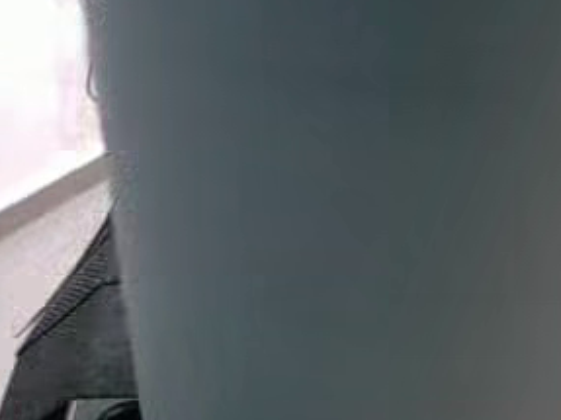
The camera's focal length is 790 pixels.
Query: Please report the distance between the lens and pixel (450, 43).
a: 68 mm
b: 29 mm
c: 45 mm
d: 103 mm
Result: c
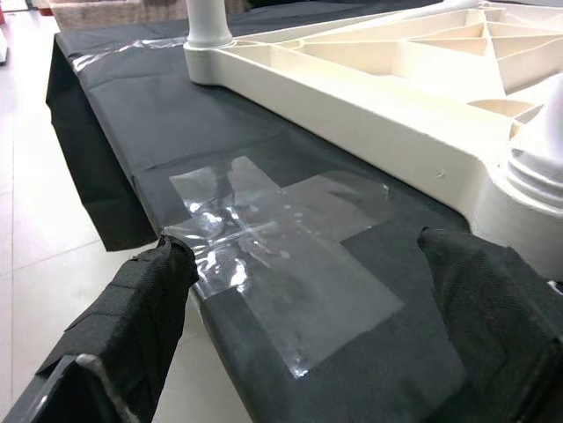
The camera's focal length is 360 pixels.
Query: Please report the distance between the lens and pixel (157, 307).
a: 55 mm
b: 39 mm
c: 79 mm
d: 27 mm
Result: c
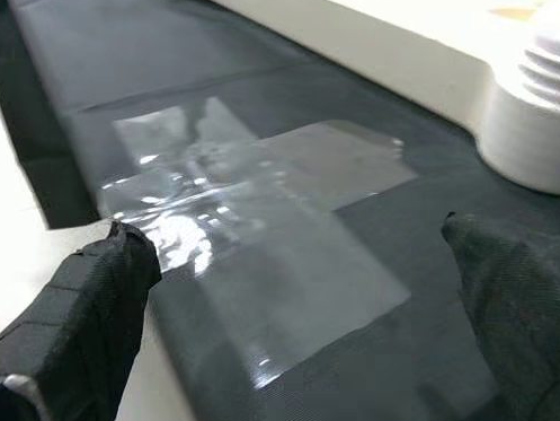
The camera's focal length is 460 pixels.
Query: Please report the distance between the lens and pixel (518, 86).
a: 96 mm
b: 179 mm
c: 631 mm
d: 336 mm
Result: b
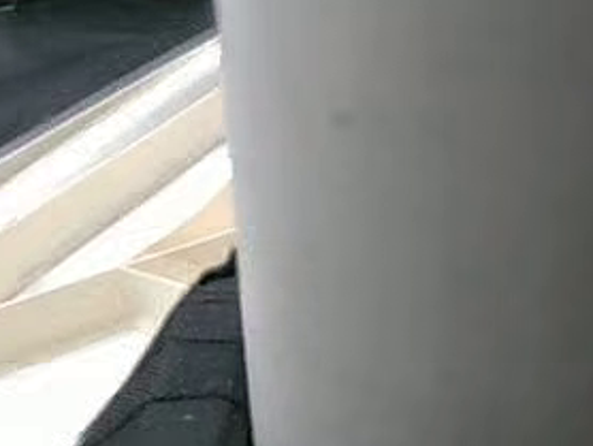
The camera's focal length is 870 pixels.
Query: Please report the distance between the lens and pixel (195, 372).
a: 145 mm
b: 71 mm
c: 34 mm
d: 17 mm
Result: b
